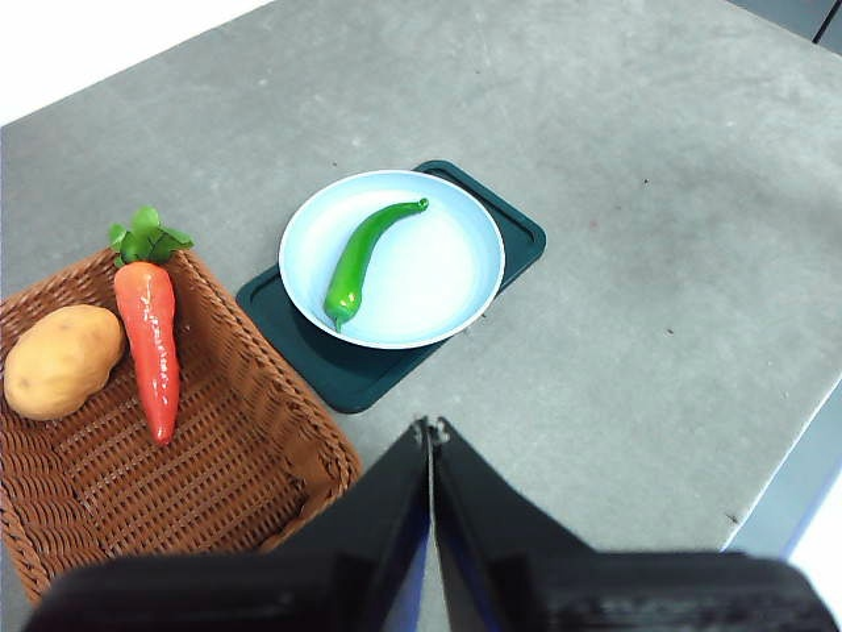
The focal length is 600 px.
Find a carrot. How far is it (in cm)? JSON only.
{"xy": [145, 292], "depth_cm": 45.3}
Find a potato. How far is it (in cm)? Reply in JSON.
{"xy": [59, 362], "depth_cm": 42.3}
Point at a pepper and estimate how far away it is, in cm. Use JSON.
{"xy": [344, 299], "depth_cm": 50.0}
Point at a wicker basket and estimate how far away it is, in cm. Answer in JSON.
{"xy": [258, 460], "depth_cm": 44.2}
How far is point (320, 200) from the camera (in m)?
0.575
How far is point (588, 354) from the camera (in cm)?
51.7
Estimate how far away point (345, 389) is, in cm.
48.5
